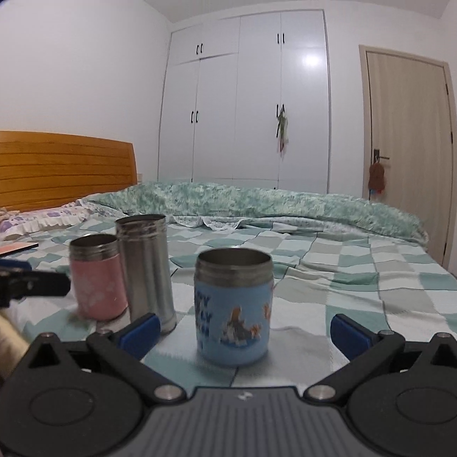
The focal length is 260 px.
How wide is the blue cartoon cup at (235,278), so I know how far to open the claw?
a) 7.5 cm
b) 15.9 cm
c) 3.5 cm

a

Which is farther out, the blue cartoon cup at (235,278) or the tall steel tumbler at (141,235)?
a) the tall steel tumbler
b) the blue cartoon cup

a

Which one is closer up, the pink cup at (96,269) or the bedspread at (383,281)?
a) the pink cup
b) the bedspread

a

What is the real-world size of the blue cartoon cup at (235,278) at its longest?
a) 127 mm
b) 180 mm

a

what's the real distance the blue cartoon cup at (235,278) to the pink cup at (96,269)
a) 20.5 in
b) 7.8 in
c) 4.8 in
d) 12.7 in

b

